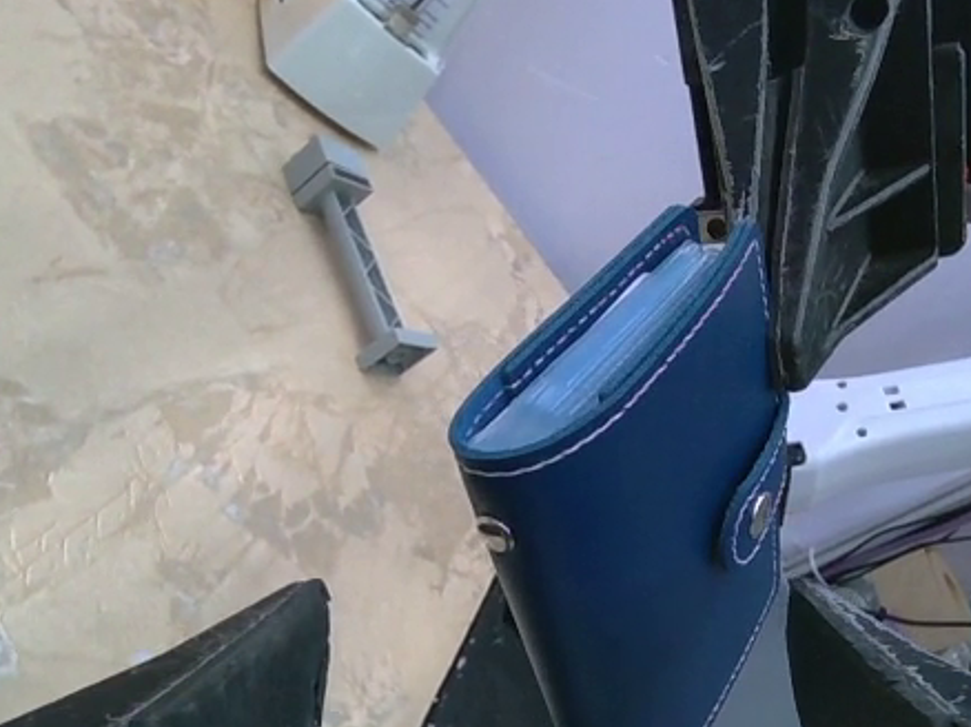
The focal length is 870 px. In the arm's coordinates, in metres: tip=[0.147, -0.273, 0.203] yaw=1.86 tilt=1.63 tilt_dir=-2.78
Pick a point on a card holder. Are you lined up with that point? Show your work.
Card holder: pixel (624, 488)
Spot straight below the gripper: (554, 604)
Offset right in the picture ≈ -0.013 m, after correcting for the viewing angle (in raw pixels, the point is right of the landing spot)
Offset up in the picture ≈ 0.001 m
Picture right, in the arm's axes = (cos(yaw), sin(yaw)) = (cos(1.86), sin(1.86)) = (-0.285, 0.958)
Picture up, in the arm's axes = (-sin(yaw), cos(yaw)) = (-0.958, -0.285)
Move = offset right · picture right + offset up · picture up = -0.013 · (-0.285, 0.958) + 0.001 · (-0.958, -0.285) = (0.003, -0.013) m
Target = tip + move = (0.147, -0.273) + (0.003, -0.013) = (0.150, -0.286) m
Distance to move = √(0.003² + (-0.013)²) = 0.013 m
Lined up (within 0.02 m)? 0.013 < 0.02, so yes
